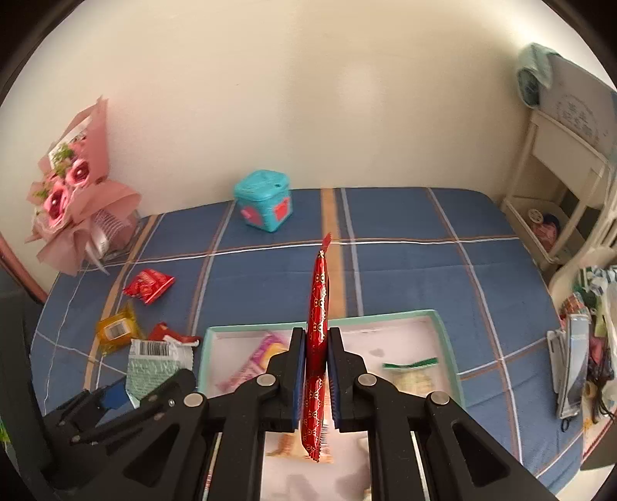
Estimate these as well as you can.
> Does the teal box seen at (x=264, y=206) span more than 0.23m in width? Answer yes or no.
No
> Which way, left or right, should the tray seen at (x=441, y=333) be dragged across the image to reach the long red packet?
left
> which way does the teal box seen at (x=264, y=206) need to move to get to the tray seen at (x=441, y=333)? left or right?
right
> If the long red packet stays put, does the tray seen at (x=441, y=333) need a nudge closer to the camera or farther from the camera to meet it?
closer
